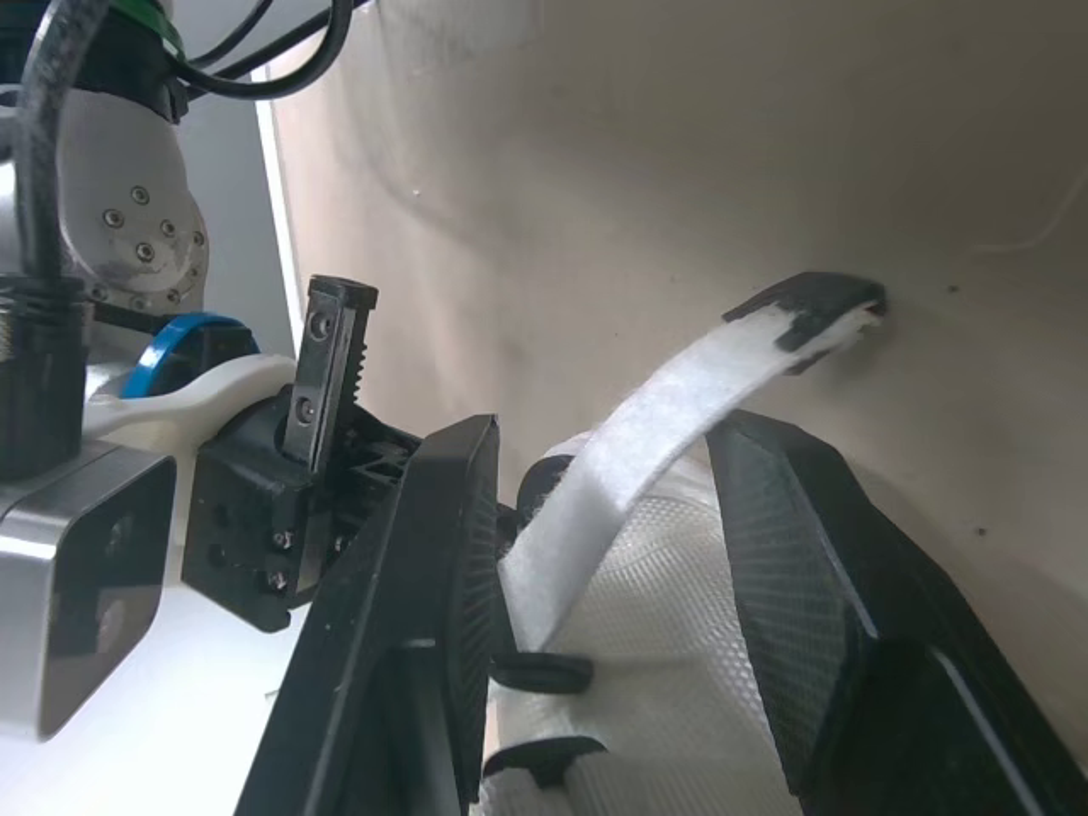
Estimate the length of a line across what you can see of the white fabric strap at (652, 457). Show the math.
Physical span ≈ 6.6 cm
Opposite edges: (507, 600), (795, 318)
Apparent span = √((795 - 507)² + (600 - 318)²) = 403 px
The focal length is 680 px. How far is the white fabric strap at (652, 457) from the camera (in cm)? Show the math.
Distance = focal length · physical span / apparent span = 680 · 6.6 / 403 = 11.1 cm
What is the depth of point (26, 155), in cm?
10.8
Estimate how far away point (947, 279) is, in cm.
9.2
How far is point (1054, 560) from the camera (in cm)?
8.6
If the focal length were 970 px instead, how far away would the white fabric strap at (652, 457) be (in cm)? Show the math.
Distance = focal length · physical span / apparent span = 970 · 6.6 / 403 = 15.9 cm
